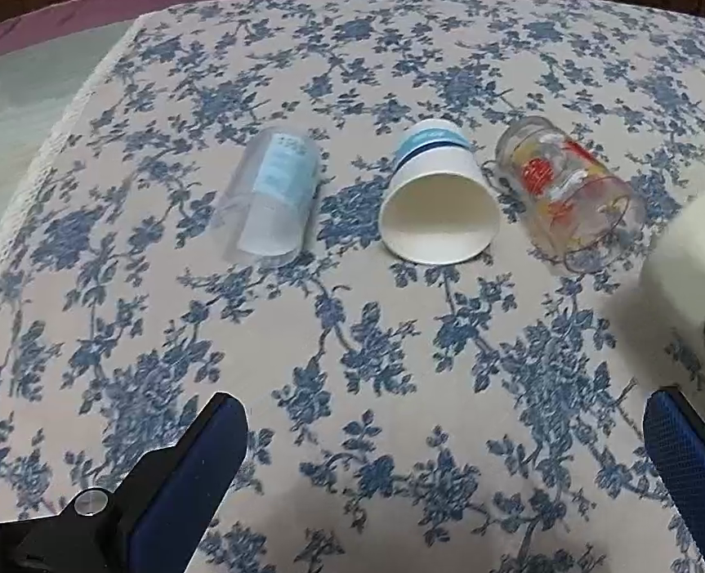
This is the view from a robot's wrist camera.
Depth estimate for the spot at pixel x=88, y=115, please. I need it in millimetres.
Approximately 464 millimetres.
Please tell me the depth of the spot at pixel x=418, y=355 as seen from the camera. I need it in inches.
Approximately 10.9 inches.
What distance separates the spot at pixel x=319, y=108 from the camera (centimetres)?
Approximately 42.9 centimetres.
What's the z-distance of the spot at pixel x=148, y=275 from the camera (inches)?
Approximately 12.8 inches.
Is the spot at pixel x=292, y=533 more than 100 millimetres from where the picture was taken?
Yep.
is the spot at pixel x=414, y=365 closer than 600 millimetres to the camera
Yep.
